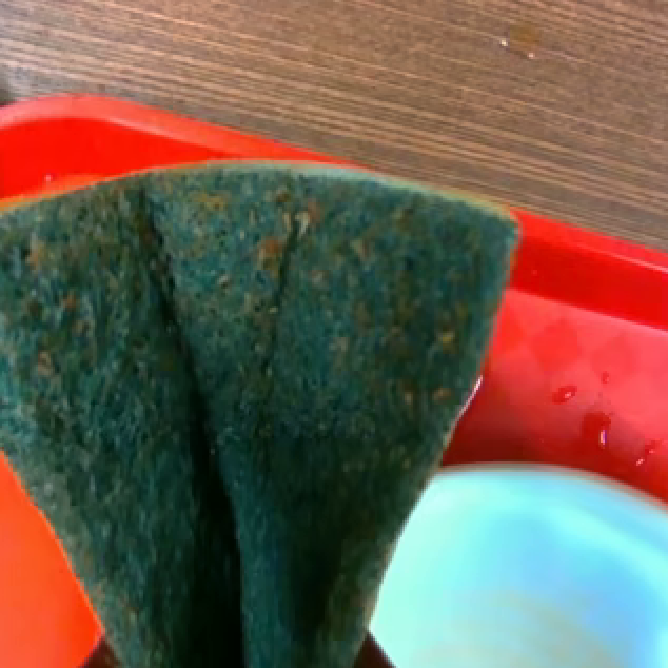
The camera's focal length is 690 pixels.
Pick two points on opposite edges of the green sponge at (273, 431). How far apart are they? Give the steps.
Physical size ≈ 4.6 cm
Edges: (53, 526), (487, 340)
Size in pixels = √((487 − 53)² + (526 − 340)²) = 472 px
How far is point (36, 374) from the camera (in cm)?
6.4
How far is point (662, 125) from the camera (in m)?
0.184
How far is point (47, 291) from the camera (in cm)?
6.5
